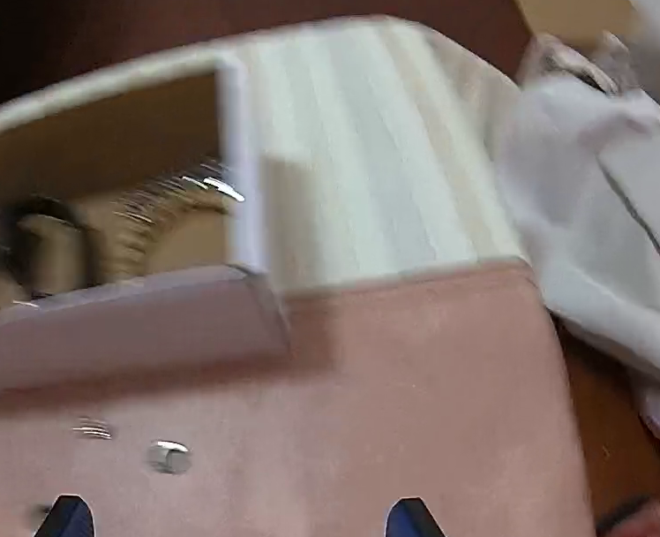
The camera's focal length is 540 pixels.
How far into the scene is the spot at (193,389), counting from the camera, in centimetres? 23.1cm
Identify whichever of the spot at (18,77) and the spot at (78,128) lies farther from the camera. the spot at (18,77)
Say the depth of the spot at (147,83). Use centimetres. 24.0cm
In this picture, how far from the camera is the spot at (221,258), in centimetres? 26.4cm
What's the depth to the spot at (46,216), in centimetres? 29.1cm
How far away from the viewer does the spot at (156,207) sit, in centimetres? 28.0cm
